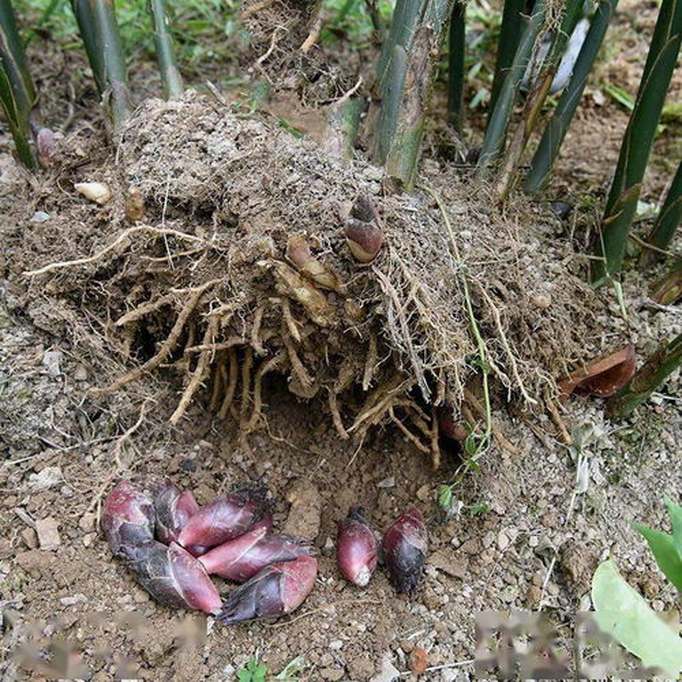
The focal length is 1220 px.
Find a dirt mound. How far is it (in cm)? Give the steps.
Position in the image: (277, 306)
Opposite edges: (40, 224), (584, 338)
Size in pixels = sqrt((584 - 40)**2 + (338 - 224)**2) = 556 px
Actual size ~ 32.5 cm
Depth = focal length * actual size / size in pixels = 1220 * 32.5 / 556 = 71.3 cm
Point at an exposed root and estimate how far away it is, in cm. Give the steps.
Position in the image: (112, 247)
Opposite edges: (23, 273), (203, 239)
Size in pixels = sqrt((203 - 23)**2 + (273 - 239)**2) = 183 px
Actual size ~ 10.5 cm
Depth = focal length * actual size / size in pixels = 1220 * 10.5 / 183 = 70.0 cm
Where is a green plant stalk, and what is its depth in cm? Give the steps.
Position in the image: (473, 332)
Opposite edges: (433, 190), (479, 457)
Size in pixels = sqrt((479 - 433)**2 + (457 - 190)**2) = 271 px
Actual size ~ 15.4 cm
Depth = focal length * actual size / size in pixels = 1220 * 15.4 / 271 = 69.3 cm
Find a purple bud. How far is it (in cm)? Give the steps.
Position in the image: (253, 554)
Opposite edges: (203, 565), (308, 544)
Size in pixels = sqrt((308 - 203)**2 + (565 - 544)**2) = 107 px
Actual size ~ 6.0 cm
Depth = focal length * actual size / size in pixels = 1220 * 6.0 / 107 = 68.4 cm
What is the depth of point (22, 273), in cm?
74.5
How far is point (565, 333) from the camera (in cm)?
74.1
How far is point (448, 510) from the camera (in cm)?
73.2
